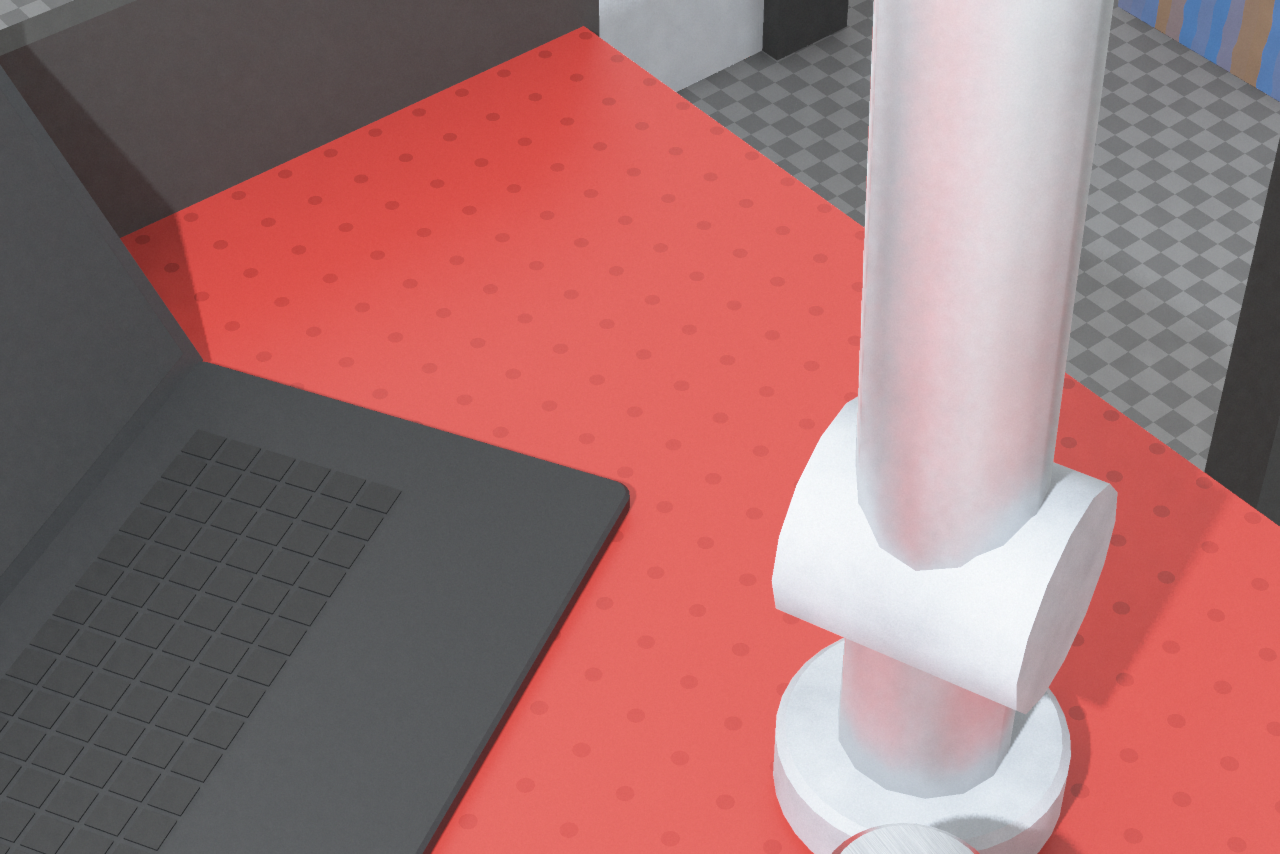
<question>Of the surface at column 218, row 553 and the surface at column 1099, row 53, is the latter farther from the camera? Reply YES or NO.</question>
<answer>NO.</answer>
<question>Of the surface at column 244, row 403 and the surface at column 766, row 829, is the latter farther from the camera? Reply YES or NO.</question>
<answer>NO.</answer>
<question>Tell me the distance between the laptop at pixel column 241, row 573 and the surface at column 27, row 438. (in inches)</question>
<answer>Around 4.7 inches.</answer>
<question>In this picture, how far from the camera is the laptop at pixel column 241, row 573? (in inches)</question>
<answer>Around 43.2 inches.</answer>
